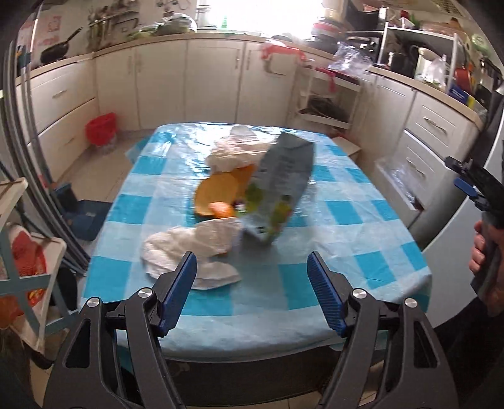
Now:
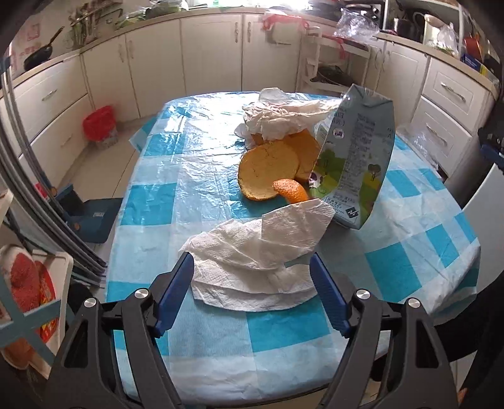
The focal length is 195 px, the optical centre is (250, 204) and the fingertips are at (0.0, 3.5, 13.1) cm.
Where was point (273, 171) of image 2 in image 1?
[219, 195]
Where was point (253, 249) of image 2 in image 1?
[187, 245]
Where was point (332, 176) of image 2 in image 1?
[254, 201]
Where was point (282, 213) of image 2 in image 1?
[207, 224]
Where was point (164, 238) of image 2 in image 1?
[136, 233]
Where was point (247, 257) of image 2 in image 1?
[182, 250]
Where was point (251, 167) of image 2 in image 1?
[204, 191]
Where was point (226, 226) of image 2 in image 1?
[174, 229]
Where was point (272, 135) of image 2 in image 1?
[223, 168]
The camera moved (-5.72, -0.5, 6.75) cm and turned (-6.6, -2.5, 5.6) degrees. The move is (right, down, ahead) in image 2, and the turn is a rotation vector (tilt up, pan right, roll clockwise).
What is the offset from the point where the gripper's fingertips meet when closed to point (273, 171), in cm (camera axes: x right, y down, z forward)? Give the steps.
Same point in image 1: (219, 195)
Lens distortion: small
Corrected for the turn = (219, 195) rotated by (6.6, 2.5, -5.6) degrees = (226, 175)
Parallax in x = 226 - 273 = -47 px
Pixels from centre = 226 - 250 = -24 px
Depth = (focal length * move right - pixels from centre * move ahead) / parallax = (195 * (-5.72) - (-24) * 6.75) / (-47) = (-1115.4 - (-162)) / (-47) = -953.4 / (-47) = 20.3 cm
Right of the camera = (x - centre x) * depth / focal length = (273 - 250) * 20.3 / 195 = 2.4 cm
Down from the camera = (y - centre y) * depth / focal length = (171 - 204) * 20.3 / 195 = -3.4 cm
From the fingertips = (right, down, depth) - fingertips = (2.4, -3.4, 20.3) - (0.0, 3.5, 13.1) = (2.4, -6.9, 7.2) cm
Between the fingers? no
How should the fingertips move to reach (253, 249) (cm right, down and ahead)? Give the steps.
Same point in image 1: (187, 245)
Lens distortion: too large to triangulate
Depth ~ 14.0 cm
Right of the camera = (x - centre x) * depth / focal length = (253 - 250) * 14.0 / 195 = 0.2 cm
Down from the camera = (y - centre y) * depth / focal length = (249 - 204) * 14.0 / 195 = 3.2 cm
From the fingertips = (right, down, depth) - fingertips = (0.2, 3.2, 14.0) - (0.0, 3.5, 13.1) = (0.2, -0.3, 0.9) cm
Between the fingers? maybe
